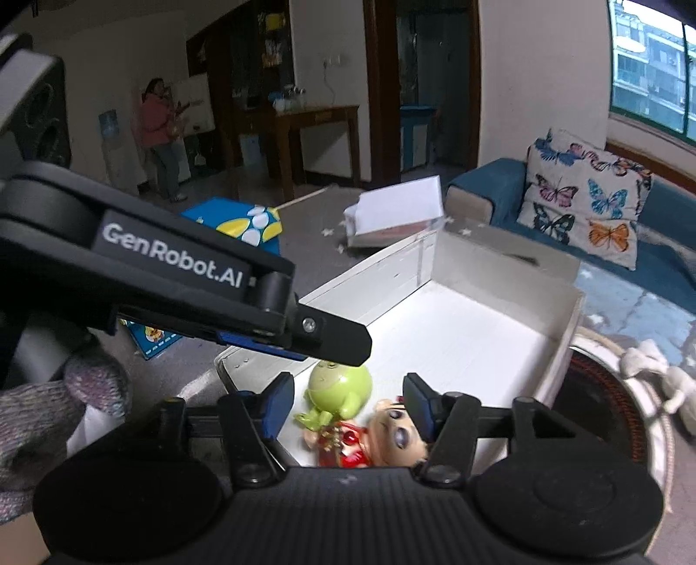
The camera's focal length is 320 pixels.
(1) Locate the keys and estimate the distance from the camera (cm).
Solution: No keys in this image
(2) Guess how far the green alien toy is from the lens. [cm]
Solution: 21.8 cm
